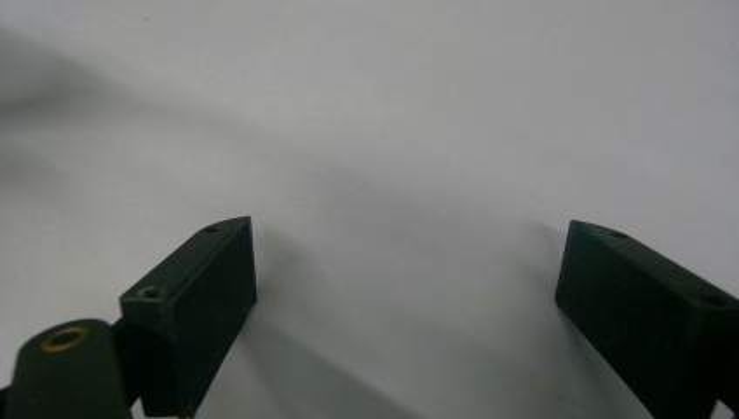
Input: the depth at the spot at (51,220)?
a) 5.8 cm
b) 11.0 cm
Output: b
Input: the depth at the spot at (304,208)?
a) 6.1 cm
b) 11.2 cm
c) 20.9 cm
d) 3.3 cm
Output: b
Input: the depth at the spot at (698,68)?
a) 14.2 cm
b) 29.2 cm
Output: a
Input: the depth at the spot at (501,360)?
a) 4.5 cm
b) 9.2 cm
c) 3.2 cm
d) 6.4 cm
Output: b
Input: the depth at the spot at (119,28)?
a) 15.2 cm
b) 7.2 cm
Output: a
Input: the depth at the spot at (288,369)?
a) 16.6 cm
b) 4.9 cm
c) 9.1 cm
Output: c
